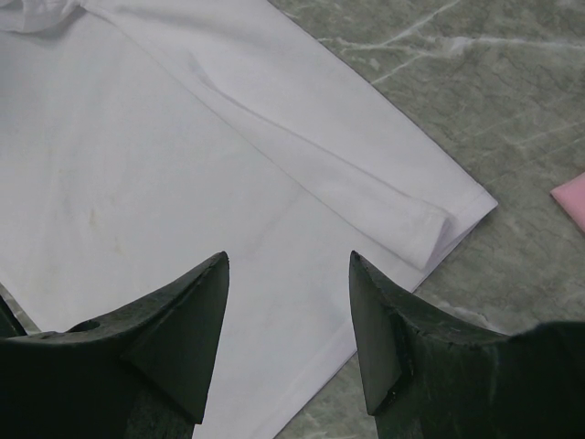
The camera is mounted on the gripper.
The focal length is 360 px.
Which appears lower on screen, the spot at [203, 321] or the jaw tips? the spot at [203, 321]
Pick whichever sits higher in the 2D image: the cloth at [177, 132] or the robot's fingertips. the cloth at [177, 132]
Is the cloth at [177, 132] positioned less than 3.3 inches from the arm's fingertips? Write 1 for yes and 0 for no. 0
